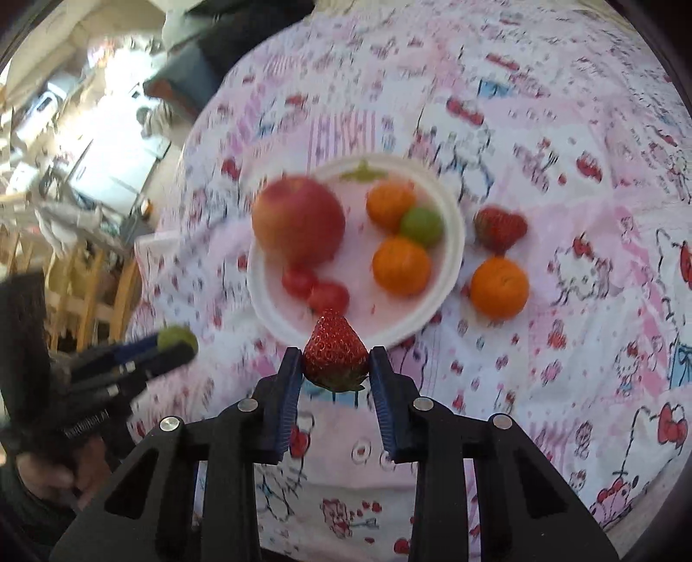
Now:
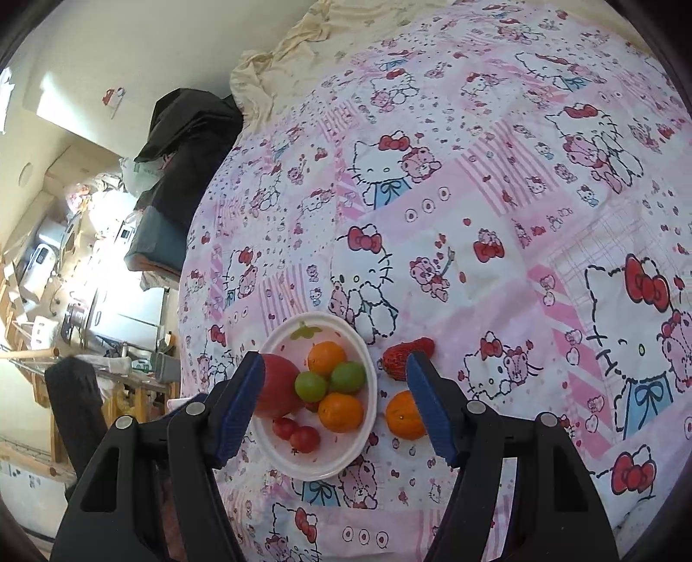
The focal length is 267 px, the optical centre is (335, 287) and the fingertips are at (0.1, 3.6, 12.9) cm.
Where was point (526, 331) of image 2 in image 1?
[610, 252]
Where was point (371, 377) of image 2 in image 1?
[459, 232]
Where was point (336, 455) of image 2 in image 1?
[371, 330]
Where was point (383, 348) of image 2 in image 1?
[468, 212]
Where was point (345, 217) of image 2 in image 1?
[442, 90]
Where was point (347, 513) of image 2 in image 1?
[367, 419]
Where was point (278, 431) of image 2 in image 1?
[290, 284]
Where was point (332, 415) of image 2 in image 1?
[399, 261]
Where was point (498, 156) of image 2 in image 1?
[602, 114]
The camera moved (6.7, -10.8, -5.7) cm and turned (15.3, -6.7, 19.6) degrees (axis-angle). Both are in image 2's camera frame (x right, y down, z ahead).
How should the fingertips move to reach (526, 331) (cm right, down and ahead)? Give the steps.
Same point in image 1: (610, 252)
Lens distortion: too large to triangulate
Depth ≈ 16.8 cm
Right of the camera ≈ 15.0 cm
Down from the camera ≈ 3.4 cm
From the fingertips = (right, down, depth) - fingertips = (15.0, 3.4, 16.8) - (0.1, 3.6, 12.9) = (14.9, -0.2, 3.9) cm
Is that point where the fingertips would close? no
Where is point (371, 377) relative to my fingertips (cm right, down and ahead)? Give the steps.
Same point in image 1: (459, 232)
Lens distortion: too large to triangulate
Depth ≈ 23.5 cm
Right of the camera ≈ 3.3 cm
Down from the camera ≈ 8.2 cm
From the fingertips = (right, down, depth) - fingertips = (3.3, 8.2, 23.5) - (0.1, 3.6, 12.9) = (3.2, 4.6, 10.6) cm
Is that point where the fingertips would close? no
